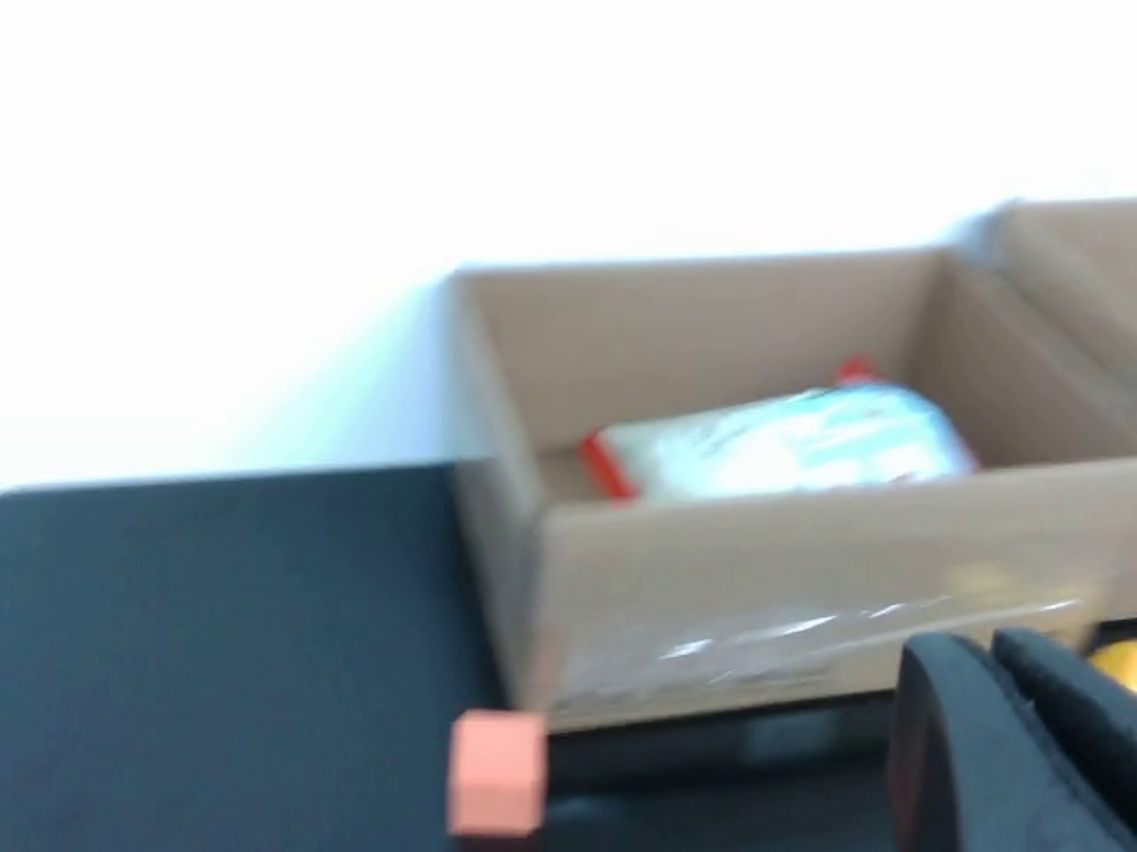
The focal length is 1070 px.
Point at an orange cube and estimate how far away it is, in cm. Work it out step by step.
Pixel: (500, 764)
Endpoints: (449, 771), (547, 776)
Apparent size = sqrt((547 - 449)^2 + (776 - 771)^2) = 98 px
Real size ≈ 4.2 cm
Depth = focal length * real size / apparent size = 1070 * 4.2 / 98 = 45.9 cm
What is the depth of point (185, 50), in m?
0.54
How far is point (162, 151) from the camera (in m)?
0.56
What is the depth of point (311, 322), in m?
0.63
